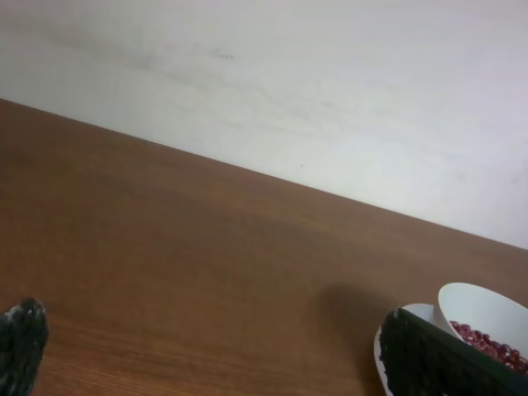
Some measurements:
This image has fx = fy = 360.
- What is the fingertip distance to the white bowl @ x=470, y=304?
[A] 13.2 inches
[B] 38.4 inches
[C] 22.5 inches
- [A] 13.2 inches
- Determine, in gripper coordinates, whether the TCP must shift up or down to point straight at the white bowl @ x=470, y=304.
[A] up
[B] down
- [B] down
